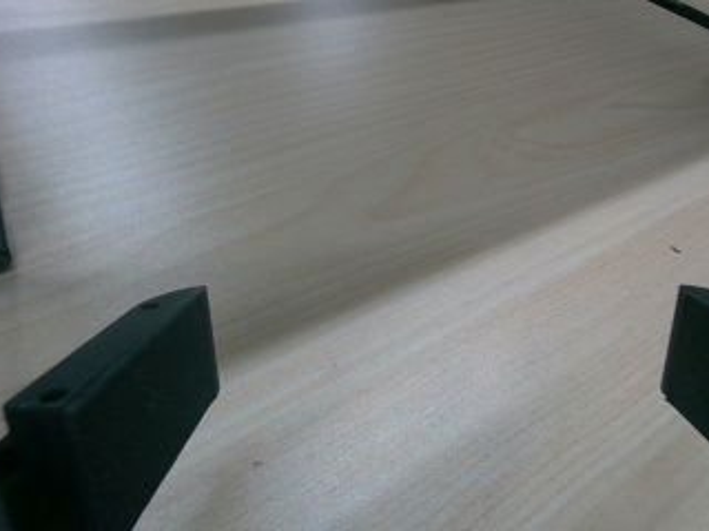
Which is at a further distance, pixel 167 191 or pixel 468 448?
pixel 167 191

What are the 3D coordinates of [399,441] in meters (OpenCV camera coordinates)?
(0.011, 0.041, 0.112)

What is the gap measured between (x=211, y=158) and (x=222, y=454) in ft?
0.357

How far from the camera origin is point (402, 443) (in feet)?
0.365

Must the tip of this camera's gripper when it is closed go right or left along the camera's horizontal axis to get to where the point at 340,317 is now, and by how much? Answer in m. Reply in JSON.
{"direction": "left", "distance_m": 0.024}

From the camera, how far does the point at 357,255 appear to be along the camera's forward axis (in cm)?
15.1

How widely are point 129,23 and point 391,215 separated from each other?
17.8 centimetres

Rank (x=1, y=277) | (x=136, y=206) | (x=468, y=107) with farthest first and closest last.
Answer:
1. (x=468, y=107)
2. (x=136, y=206)
3. (x=1, y=277)

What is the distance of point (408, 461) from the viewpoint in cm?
10.9

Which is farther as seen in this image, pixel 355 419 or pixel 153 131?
pixel 153 131

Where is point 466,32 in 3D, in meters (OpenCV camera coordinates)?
(0.066, -0.137, 0.276)

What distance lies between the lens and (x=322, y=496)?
10.3 cm

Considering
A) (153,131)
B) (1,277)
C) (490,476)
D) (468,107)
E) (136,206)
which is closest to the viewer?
(490,476)

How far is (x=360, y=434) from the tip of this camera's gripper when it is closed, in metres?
0.037

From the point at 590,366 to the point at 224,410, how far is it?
97 millimetres

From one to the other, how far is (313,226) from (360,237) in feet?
0.051

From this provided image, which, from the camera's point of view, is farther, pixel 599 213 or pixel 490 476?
pixel 599 213

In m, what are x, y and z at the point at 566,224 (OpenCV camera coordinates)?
(0.077, -0.015, 0.168)

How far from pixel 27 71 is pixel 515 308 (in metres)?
0.212

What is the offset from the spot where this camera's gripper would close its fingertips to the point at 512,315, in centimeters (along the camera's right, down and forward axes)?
(2.7, 0.7, 2.6)

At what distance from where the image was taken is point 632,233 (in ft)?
0.548

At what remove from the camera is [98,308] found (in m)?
0.132

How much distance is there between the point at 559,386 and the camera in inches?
4.86

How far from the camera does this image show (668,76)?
0.262 metres

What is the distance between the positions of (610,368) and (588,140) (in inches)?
4.76

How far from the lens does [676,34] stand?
0.308 m

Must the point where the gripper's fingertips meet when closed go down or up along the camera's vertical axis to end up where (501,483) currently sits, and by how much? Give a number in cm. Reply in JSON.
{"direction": "down", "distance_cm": 4.2}
